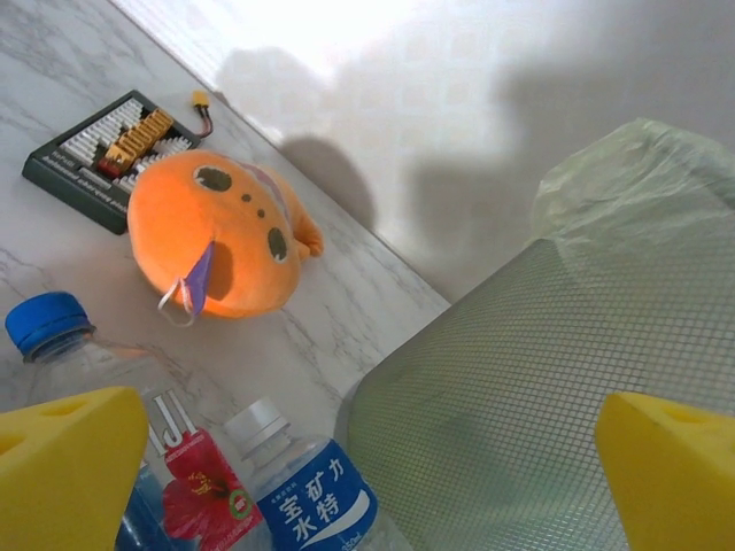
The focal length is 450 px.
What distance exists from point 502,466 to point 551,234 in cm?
13.2

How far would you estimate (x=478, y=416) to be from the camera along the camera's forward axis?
0.795ft

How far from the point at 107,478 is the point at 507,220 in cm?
54.3

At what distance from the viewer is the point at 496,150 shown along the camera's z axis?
0.517 meters

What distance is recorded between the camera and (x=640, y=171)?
0.217 metres

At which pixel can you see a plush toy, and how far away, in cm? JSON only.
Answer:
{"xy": [217, 240], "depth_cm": 25.3}

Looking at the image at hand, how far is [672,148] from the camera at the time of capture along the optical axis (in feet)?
0.681

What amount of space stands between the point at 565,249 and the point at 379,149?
33.8cm

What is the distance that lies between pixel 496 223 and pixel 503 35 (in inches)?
8.50

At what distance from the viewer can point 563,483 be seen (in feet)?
0.692

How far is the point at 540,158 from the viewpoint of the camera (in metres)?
0.516

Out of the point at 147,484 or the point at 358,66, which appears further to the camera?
the point at 358,66

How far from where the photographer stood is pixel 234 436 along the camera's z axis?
0.802 ft

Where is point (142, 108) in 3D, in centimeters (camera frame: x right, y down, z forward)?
(-18.8, -13.9, 37.6)

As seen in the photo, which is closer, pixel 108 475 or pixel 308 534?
pixel 108 475

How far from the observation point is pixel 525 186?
0.537 meters

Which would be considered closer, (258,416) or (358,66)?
(258,416)

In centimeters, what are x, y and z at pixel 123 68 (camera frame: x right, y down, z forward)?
(-22.8, -19.3, 41.7)
